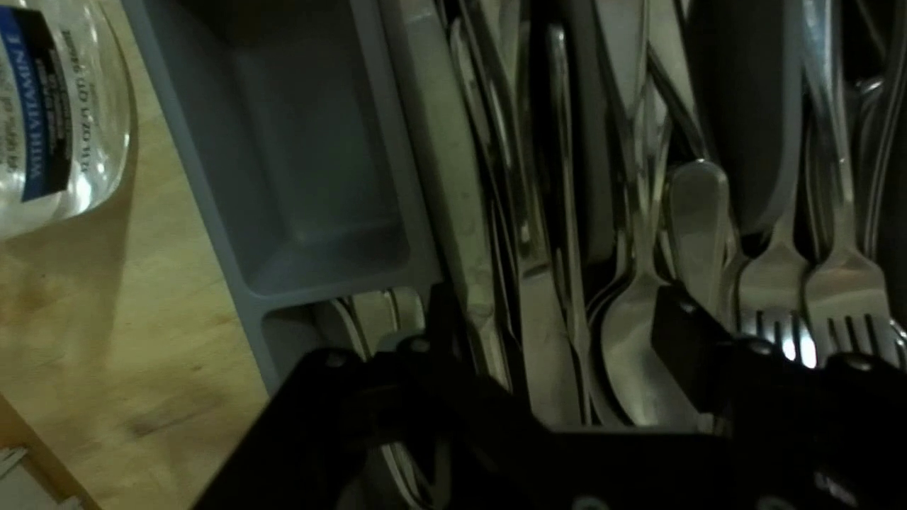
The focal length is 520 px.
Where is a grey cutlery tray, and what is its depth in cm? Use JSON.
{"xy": [272, 73], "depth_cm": 19.7}
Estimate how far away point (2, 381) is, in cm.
24.4
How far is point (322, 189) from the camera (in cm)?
21.1
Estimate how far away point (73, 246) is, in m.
0.222
